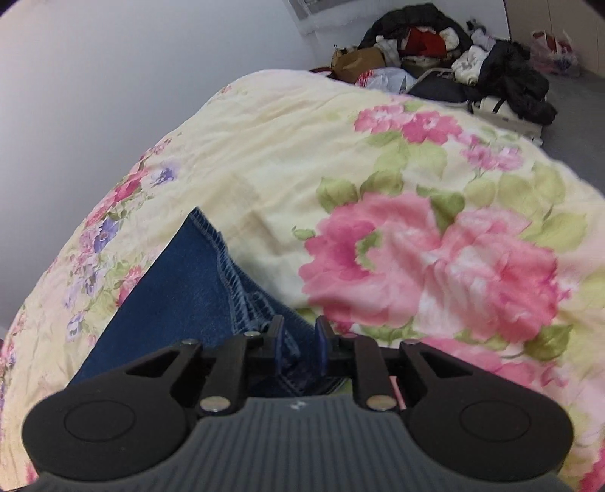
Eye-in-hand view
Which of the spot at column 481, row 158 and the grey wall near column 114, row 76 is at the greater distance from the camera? the grey wall near column 114, row 76
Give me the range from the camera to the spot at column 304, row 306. 23.3cm
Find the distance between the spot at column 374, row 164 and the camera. 25.9cm
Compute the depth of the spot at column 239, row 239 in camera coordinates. 30.8cm
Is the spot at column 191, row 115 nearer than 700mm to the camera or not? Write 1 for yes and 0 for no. 0
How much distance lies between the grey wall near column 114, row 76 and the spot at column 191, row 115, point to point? 61.2cm
